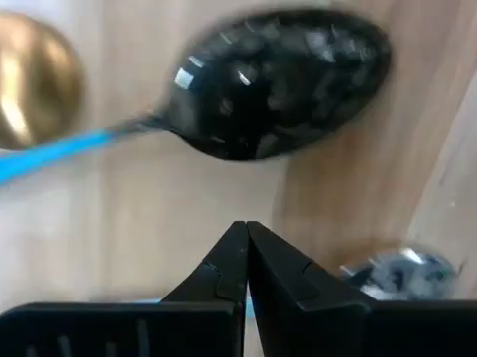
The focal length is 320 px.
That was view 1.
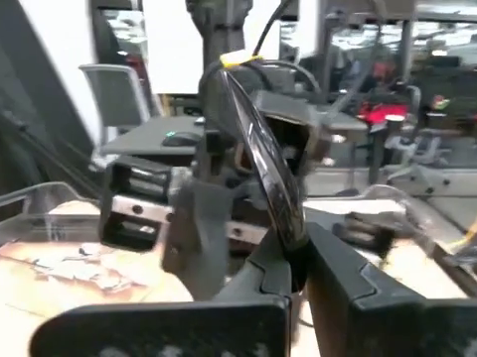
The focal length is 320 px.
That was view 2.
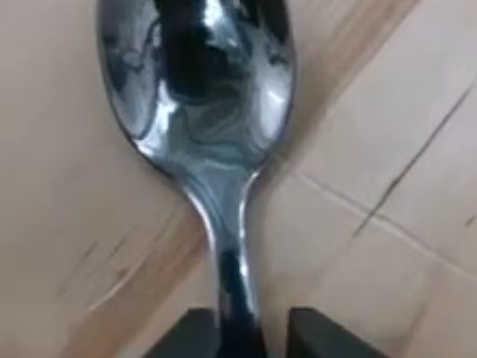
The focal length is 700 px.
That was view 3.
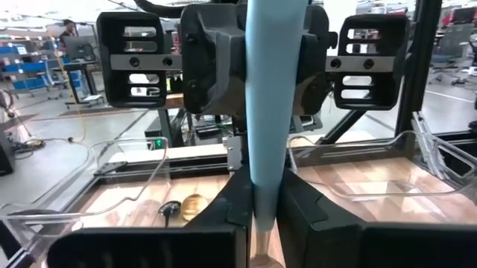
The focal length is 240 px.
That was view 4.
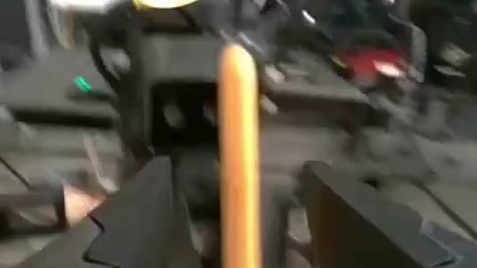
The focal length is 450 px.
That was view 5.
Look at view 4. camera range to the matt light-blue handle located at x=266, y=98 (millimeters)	67
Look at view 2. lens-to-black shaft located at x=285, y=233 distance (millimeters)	87
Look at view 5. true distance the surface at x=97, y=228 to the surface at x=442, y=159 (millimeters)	3697
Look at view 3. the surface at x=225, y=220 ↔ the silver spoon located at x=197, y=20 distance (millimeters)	28
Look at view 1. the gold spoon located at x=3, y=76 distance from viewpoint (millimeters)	126
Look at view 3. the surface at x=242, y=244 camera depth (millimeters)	101
